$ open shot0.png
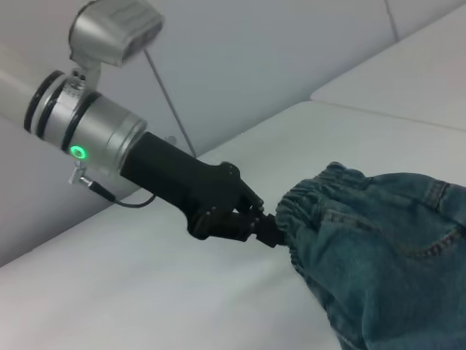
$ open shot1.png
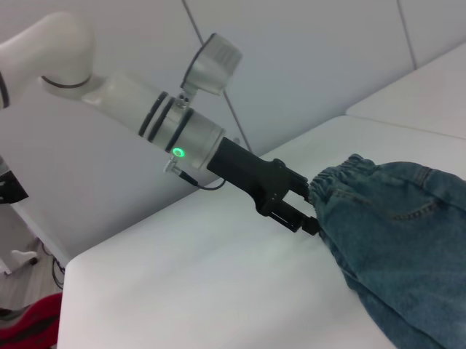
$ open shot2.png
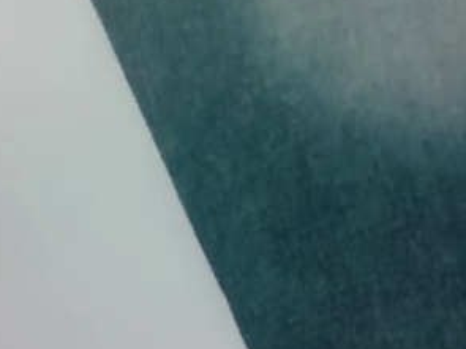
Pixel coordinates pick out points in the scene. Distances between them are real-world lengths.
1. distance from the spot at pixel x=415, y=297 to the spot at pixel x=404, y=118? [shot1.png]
Roughly 0.435 m
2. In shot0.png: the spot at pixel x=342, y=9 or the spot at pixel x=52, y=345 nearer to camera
The spot at pixel x=52, y=345
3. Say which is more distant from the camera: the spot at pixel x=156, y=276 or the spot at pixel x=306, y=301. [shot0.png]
The spot at pixel x=156, y=276
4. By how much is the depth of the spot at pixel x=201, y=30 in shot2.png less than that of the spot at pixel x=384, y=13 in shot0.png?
0.681 m
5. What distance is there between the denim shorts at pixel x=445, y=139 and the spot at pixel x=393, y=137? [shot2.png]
Roughly 0.011 m
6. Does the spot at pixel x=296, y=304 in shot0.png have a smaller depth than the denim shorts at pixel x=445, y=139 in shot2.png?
No
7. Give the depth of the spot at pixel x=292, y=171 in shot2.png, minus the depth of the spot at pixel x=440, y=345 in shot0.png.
-0.133 m
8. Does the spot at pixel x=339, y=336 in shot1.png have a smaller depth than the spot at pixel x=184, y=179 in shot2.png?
No
